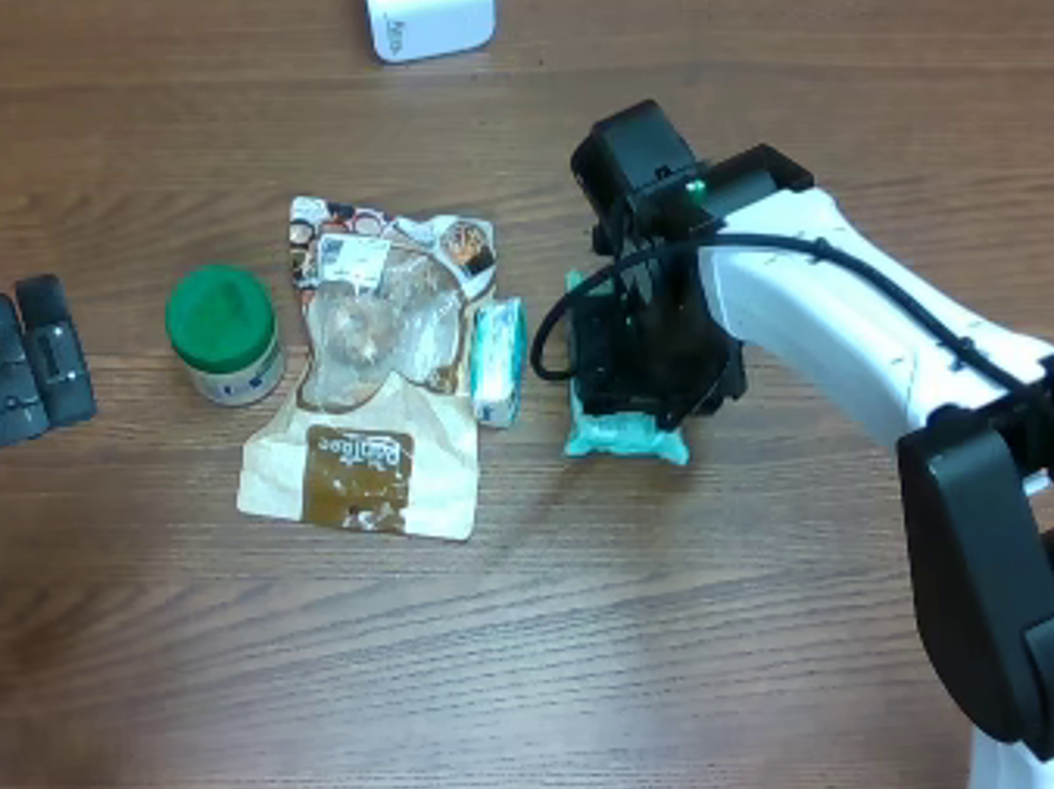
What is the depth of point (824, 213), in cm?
63.1
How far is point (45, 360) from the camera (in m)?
0.648
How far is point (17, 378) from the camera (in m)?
0.626
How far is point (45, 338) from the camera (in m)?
0.647
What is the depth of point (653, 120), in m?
0.751
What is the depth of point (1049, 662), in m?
0.496
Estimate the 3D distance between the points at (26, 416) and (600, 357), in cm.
34.3
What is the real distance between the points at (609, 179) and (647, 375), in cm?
12.0
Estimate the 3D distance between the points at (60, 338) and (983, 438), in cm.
39.8
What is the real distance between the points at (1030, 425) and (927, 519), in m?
0.057
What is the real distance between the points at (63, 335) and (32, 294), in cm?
2.3
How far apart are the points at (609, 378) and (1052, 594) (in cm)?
36.5
